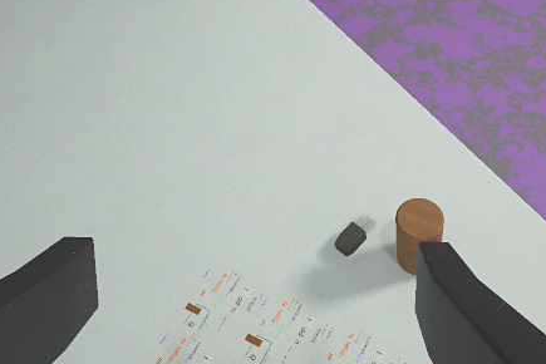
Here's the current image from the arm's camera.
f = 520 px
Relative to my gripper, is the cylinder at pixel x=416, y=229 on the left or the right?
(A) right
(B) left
A

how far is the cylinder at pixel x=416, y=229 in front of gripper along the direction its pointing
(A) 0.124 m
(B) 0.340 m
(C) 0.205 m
C

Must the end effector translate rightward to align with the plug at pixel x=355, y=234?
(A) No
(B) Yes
B

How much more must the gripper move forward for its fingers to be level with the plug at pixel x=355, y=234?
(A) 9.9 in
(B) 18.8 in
A

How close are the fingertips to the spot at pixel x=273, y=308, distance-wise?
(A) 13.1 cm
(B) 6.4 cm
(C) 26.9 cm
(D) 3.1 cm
C

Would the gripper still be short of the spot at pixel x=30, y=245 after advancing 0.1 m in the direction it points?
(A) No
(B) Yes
B

